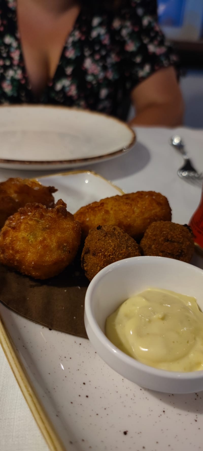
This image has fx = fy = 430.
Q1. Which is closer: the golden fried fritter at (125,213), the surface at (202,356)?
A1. The surface at (202,356)

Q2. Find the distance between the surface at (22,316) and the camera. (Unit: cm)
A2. 27.6cm

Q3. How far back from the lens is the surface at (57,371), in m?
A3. 0.254m

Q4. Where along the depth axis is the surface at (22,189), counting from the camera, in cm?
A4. 34.1cm

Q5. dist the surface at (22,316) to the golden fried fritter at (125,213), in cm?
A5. 10.9cm

